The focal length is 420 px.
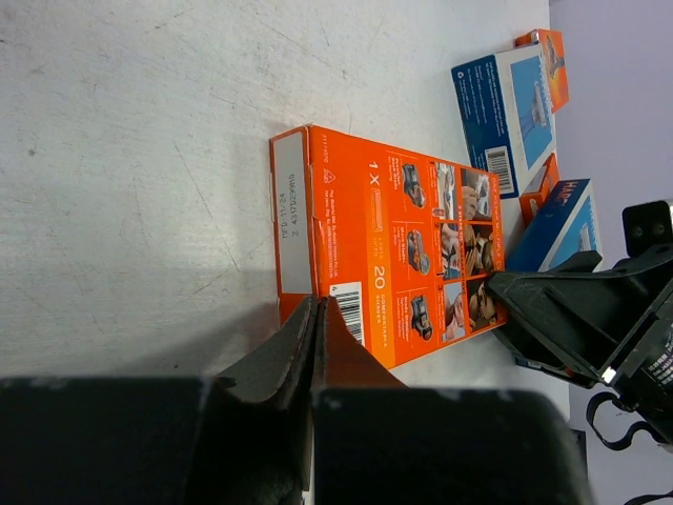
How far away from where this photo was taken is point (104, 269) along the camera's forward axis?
0.12m

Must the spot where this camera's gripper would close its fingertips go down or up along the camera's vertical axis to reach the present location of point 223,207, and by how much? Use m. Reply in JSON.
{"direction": "up", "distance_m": 0.035}

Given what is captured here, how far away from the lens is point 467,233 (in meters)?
0.24

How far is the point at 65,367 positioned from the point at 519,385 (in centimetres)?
42.4

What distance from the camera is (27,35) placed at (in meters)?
0.10

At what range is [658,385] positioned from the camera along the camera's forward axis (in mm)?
259

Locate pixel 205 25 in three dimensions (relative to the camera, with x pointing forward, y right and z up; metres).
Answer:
(0.145, -0.046, 0.082)

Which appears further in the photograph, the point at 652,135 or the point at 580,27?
the point at 580,27

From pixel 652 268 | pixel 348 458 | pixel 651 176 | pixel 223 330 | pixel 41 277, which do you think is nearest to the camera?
pixel 348 458

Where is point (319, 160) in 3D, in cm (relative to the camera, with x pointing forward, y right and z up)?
(15.4, -0.6, 3.6)

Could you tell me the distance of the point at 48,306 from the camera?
10.5 cm

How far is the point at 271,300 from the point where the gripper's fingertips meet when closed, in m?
0.03

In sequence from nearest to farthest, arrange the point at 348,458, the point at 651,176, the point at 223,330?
the point at 348,458 < the point at 223,330 < the point at 651,176

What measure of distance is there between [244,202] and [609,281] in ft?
0.75

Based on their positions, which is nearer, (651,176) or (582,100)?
(651,176)

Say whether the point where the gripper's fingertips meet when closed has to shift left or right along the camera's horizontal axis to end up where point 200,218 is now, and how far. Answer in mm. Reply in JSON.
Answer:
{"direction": "left", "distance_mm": 41}

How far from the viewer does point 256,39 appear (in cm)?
16.3

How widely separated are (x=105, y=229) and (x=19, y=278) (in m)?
0.02

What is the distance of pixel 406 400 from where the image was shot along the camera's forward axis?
0.03m

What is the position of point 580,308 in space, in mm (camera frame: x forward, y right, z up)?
(251, 151, -31)

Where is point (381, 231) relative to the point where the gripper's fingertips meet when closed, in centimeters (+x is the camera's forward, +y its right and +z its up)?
(2.8, 2.5, 2.8)

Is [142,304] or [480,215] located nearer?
[142,304]

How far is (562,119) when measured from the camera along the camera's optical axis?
70.3cm

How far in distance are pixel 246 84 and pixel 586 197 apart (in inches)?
16.52

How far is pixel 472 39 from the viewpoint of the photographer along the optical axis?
35.9 centimetres

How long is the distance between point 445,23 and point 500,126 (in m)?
0.09

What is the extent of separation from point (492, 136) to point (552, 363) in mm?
176
